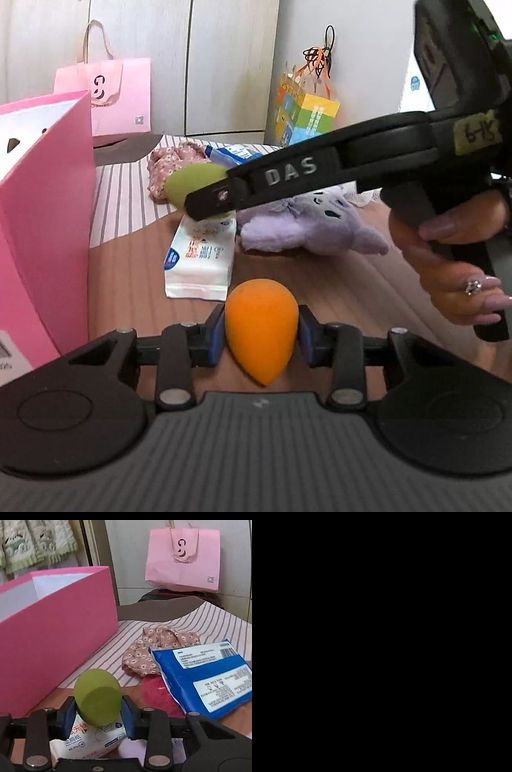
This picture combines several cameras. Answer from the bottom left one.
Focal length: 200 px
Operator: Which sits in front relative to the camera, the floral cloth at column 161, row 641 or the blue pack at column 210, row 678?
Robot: blue pack
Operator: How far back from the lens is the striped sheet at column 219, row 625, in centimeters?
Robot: 36.2
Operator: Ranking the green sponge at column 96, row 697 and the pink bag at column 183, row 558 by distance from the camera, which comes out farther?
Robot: pink bag
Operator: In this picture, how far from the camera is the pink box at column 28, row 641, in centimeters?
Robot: 19.5
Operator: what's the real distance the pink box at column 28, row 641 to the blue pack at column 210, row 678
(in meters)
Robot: 0.180
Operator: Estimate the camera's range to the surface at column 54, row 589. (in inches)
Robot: 14.8
